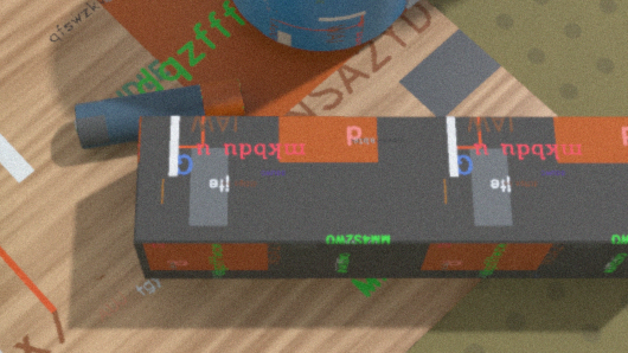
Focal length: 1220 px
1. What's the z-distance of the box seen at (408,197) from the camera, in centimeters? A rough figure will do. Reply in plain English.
The camera is 44 cm from the box seen at (408,197).
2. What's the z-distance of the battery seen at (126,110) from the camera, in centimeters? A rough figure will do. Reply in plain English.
The camera is 47 cm from the battery seen at (126,110).
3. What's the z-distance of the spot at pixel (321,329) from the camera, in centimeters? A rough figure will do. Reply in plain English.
The camera is 46 cm from the spot at pixel (321,329).
